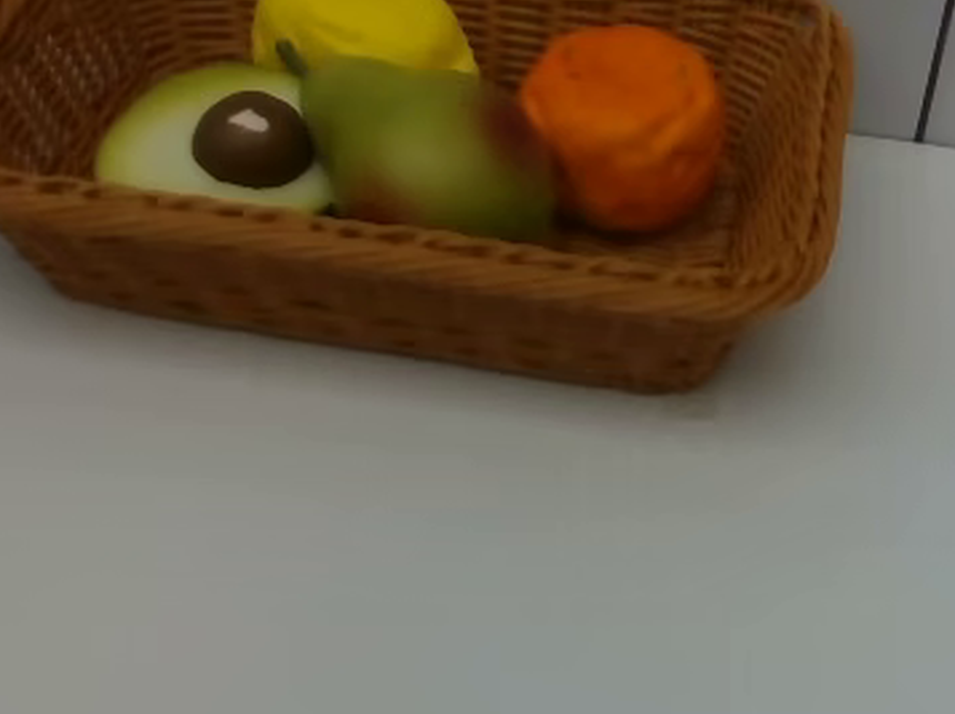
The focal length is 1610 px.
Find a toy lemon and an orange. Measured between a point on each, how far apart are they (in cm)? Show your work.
Toy lemon: at (341, 6), depth ~ 55.9 cm
Orange: at (627, 102), depth ~ 54.9 cm
Gap in the image plane ~ 10.5 cm
Depth gap = 55.9 - 54.9 = 1.0 cm
Total distance = sqrt(gap in the image plane**2 + depth gap**2) = sqrt(10.5**2 + 1.0**2) = 10.5 cm
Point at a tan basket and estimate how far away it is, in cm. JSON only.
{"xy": [92, 20], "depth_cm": 59.7}
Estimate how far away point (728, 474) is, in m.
0.531
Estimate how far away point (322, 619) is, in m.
0.475
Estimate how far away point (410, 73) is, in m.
0.530
